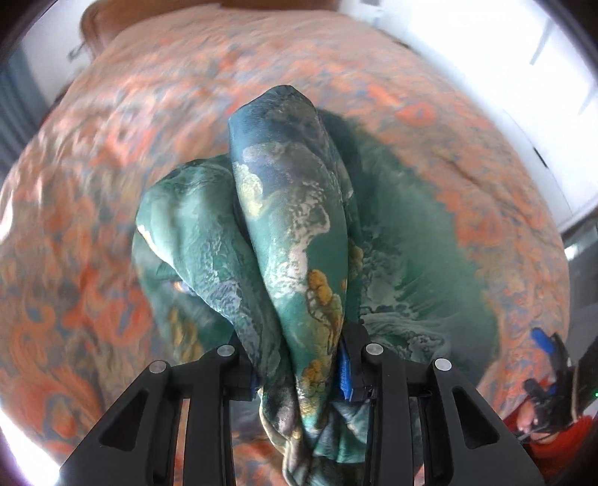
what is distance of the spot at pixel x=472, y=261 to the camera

It's roughly 28 cm from the lens.

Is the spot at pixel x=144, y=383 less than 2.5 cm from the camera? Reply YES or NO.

NO

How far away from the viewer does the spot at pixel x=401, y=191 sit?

Maybe 32 cm.

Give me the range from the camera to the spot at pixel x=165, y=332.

The camera is 21 cm from the spot at pixel x=165, y=332.

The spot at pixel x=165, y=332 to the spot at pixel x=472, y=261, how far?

Looks like 42 cm.

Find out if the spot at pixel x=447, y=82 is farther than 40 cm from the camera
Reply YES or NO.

YES

